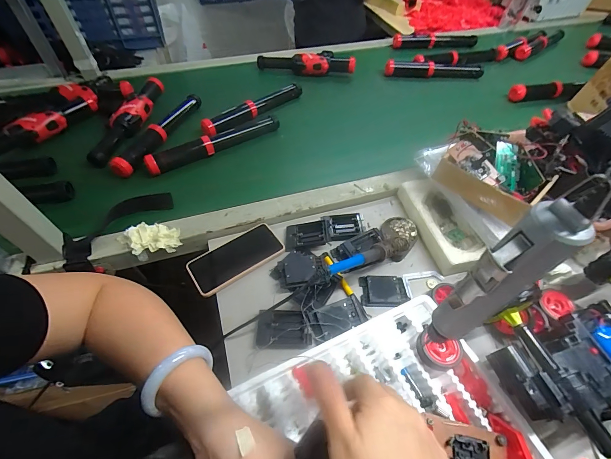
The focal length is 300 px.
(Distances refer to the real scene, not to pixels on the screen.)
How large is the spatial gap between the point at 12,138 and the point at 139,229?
1.416 ft

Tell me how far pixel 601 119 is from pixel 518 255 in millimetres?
476

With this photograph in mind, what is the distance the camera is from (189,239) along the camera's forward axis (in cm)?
54.8

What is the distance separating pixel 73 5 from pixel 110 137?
66.4 centimetres

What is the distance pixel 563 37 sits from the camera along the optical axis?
114.9 centimetres

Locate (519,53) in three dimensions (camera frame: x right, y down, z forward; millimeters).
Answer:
(723, -594, 1007)

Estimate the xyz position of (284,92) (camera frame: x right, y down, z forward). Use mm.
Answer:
(-57, -376, 816)

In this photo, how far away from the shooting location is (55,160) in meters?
0.643

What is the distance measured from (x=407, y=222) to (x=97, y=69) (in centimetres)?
99.7

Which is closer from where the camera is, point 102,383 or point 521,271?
point 521,271

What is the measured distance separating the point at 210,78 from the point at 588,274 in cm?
107.6

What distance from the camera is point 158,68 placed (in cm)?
94.8

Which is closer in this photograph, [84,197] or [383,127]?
[84,197]

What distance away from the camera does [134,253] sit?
510 millimetres

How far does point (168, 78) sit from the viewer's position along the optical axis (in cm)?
94.5

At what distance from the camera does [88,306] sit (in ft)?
1.010

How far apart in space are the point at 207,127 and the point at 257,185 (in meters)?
0.214

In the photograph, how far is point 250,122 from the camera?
29.50 inches

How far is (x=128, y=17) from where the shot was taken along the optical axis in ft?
3.275

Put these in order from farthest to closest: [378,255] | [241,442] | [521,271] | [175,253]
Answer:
[175,253]
[378,255]
[241,442]
[521,271]

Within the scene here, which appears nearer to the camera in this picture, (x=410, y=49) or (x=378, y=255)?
(x=378, y=255)

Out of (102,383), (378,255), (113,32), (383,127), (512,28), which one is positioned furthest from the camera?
(512,28)

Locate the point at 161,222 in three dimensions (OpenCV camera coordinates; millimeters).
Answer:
(-271, -12, 562)
